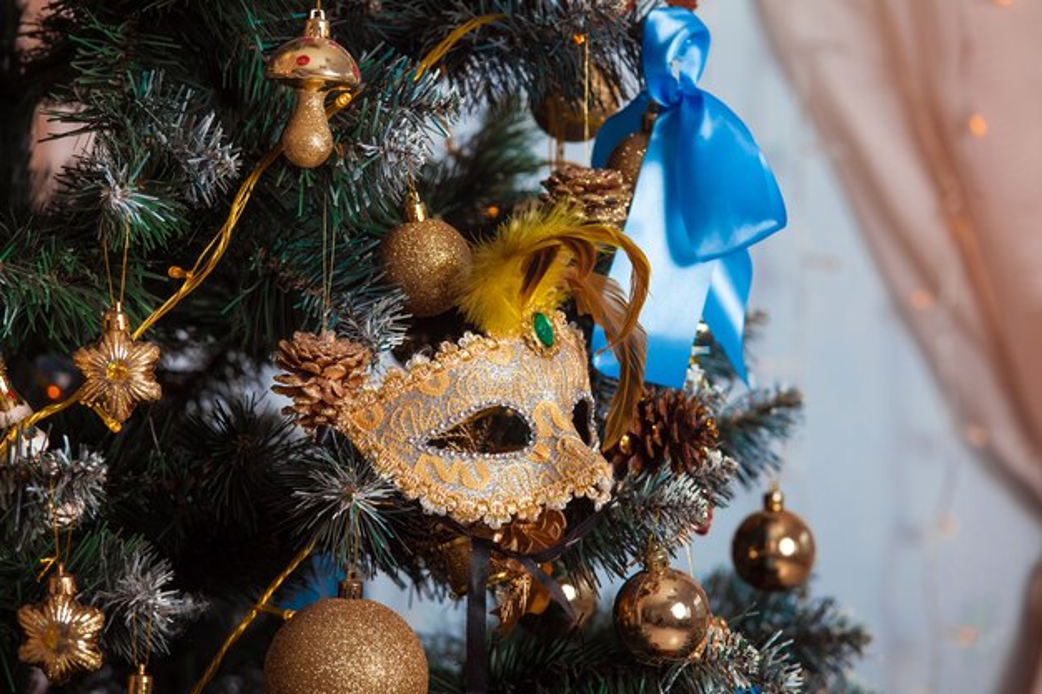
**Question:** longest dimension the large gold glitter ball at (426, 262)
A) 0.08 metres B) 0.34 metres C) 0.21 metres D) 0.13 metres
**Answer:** A) 0.08 metres

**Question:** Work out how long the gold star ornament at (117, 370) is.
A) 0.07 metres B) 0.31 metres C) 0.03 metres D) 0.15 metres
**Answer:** A) 0.07 metres

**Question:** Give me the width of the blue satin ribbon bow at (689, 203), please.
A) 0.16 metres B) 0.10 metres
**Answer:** B) 0.10 metres

